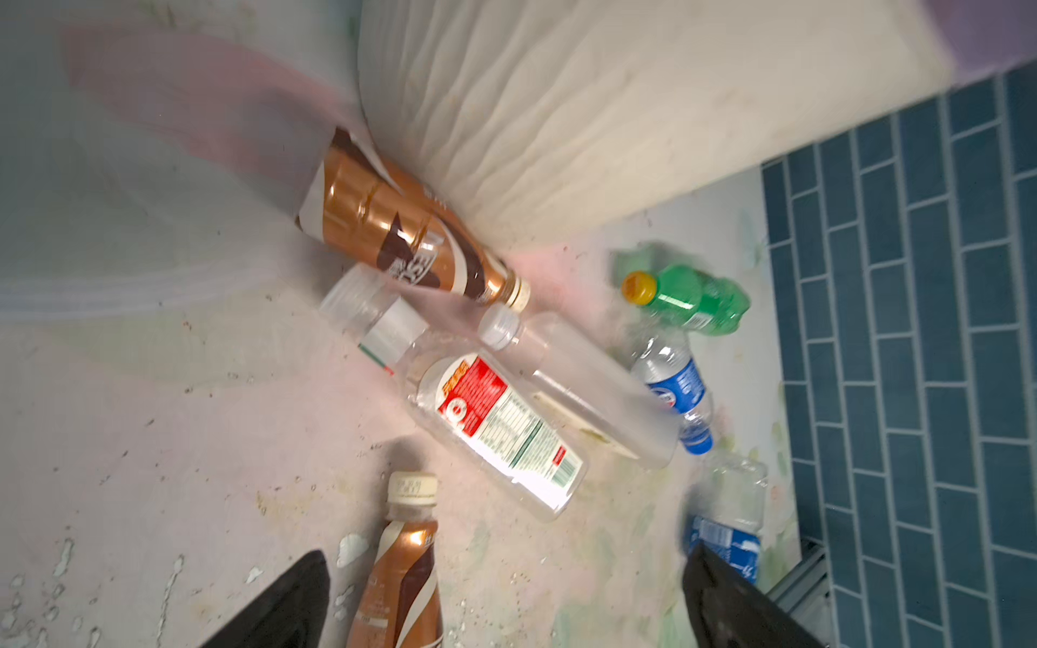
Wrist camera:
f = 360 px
I'm curious, which is larger in real life, the brown bottle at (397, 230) or the red label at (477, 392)?
Answer:
The brown bottle
Using the brown bottle as the anchor, which vertical direction in the image is the red label? Answer up or down.
Answer:
Down
